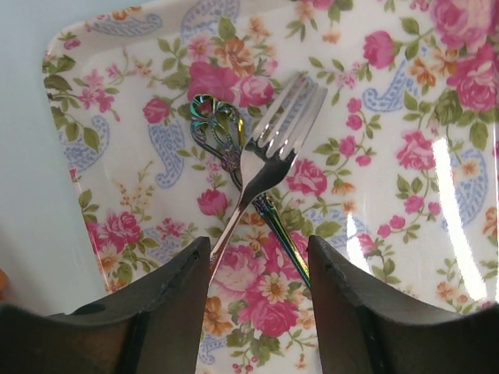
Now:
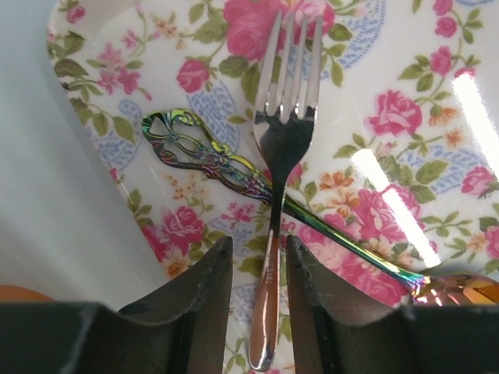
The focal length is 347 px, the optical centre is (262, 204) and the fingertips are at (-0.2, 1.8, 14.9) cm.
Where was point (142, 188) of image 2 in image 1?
[95, 190]
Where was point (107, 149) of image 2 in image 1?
[72, 153]
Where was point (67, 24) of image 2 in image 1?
[63, 49]
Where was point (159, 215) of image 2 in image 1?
[104, 214]
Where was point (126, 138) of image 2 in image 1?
[92, 146]
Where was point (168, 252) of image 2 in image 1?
[104, 247]
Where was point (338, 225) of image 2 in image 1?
[248, 256]
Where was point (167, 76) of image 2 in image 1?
[136, 106]
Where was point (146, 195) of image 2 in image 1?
[96, 196]
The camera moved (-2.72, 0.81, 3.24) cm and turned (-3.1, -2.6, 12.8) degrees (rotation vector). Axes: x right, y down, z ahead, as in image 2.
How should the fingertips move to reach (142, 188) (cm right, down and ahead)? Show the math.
Same point in image 1: (95, 190)
Lens distortion: small
Corrected for the turn = (95, 190) rotated by (3.1, 2.6, -12.8) degrees = (113, 207)
Shift in x = 113 - 142 = -29 px
Pixels from centre = 113 - 262 = -149 px
Depth = (focal length * move right - pixels from centre * move ahead) / shift = (347 * (-2.72) - (-149) * 3.24) / (-29) = (-943.84 - (-482.76)) / (-29) = -461.08 / (-29) = 15.9 cm
Right of the camera = (x - centre x) * depth / focal length = (142 - 262) * 15.9 / 347 = -5.5 cm
Down from the camera = (y - centre y) * depth / focal length = (188 - 204) * 15.9 / 347 = -0.7 cm
From the fingertips = (right, down, depth) - fingertips = (-5.5, -0.7, 15.9) - (-0.2, 1.8, 14.9) = (-5.3, -2.5, 1.0) cm
Between the fingers? no
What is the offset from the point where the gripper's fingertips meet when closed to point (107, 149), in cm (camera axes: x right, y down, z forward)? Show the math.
Same point in image 1: (72, 153)
Lens distortion: small
Corrected for the turn = (72, 153) rotated by (3.1, 2.6, -12.8) degrees = (82, 176)
Shift in y = 176 - 149 = 27 px
Pixels from centre = 176 - 204 = -28 px
Depth = (focal length * move down - pixels from centre * move ahead) / shift = (347 * 0.81 - (-28) * 3.24) / 27 = (281.07 - (-90.72)) / 27 = 371.79 / 27 = 13.8 cm
Right of the camera = (x - centre x) * depth / focal length = (107 - 262) * 13.8 / 347 = -6.2 cm
Down from the camera = (y - centre y) * depth / focal length = (149 - 204) * 13.8 / 347 = -2.2 cm
From the fingertips = (right, down, depth) - fingertips = (-6.2, -2.2, 13.8) - (-0.2, 1.8, 14.9) = (-6.0, -4.0, -1.1) cm
Between the fingers? no
